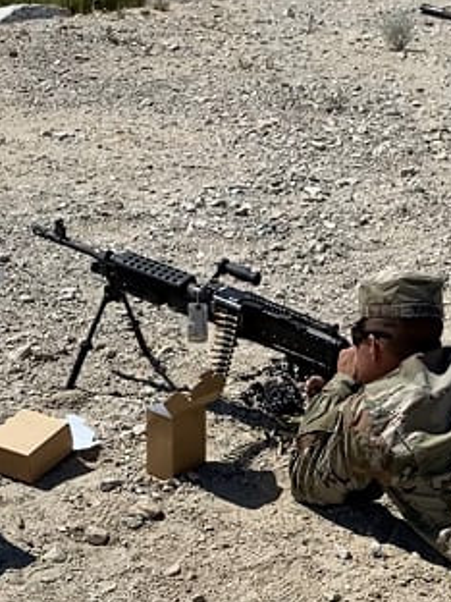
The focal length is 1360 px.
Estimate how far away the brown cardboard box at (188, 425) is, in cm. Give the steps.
Edges: (202, 372), (176, 477)
Actual size ≈ 38.0 cm
Apparent size = sqrt((202 - 176)^2 + (477 - 372)^2) = 108 px
Distance from the camera = focal length * actual size / apparent size = 1360 * 38.0 / 108 = 478.5 cm
